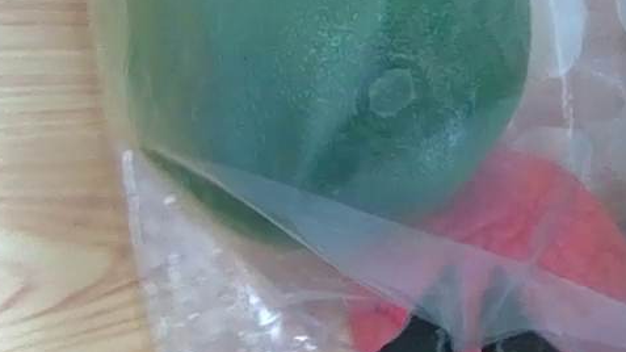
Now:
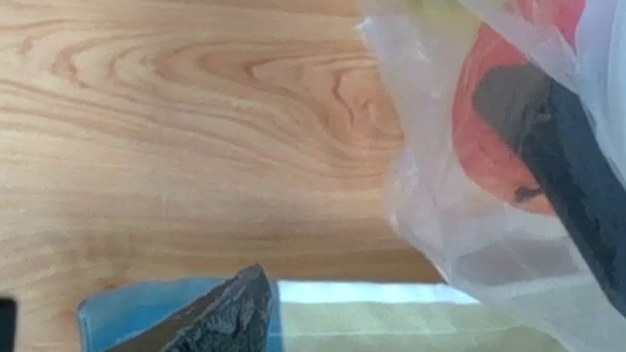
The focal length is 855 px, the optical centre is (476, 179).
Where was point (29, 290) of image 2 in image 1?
out of view
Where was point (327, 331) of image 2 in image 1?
out of view
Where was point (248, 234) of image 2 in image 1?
out of view
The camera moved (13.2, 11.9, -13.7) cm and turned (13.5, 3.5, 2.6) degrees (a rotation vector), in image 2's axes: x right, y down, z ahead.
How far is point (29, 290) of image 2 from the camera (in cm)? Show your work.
Same point in image 1: out of view, so can't triangulate
Depth by eye: about 34.2 cm
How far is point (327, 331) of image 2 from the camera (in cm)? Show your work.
Same point in image 1: out of view, so can't triangulate
Depth by eye: about 33.8 cm
